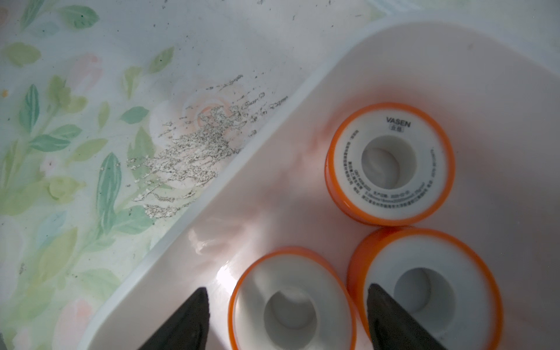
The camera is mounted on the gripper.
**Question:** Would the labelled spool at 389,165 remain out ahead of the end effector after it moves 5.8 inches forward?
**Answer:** no

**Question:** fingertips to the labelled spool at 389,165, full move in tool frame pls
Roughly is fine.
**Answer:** 7 centimetres to the right, 4 centimetres up, 7 centimetres forward

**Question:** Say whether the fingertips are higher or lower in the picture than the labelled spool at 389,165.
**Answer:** lower

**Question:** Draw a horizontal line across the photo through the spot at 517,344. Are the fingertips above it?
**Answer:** yes

